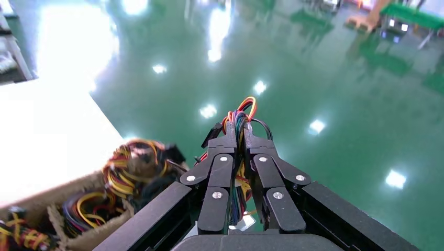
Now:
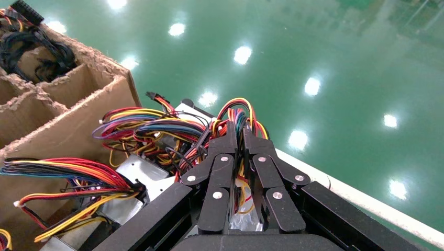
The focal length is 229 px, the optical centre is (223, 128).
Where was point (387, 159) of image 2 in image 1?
out of view
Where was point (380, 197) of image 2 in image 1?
out of view
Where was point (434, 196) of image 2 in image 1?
out of view
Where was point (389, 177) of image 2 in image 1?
out of view
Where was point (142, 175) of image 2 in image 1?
out of view
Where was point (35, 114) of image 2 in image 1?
out of view
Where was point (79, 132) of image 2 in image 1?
out of view
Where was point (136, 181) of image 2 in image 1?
out of view
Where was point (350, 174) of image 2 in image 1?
out of view
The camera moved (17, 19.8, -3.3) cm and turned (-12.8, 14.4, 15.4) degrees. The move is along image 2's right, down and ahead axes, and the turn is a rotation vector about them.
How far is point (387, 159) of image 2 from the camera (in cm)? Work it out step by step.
Match in image 1: out of view, so can't triangulate
Estimated depth ≈ 52.1 cm
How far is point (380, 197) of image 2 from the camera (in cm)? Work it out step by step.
Match in image 1: out of view, so can't triangulate
Estimated depth ≈ 46.1 cm
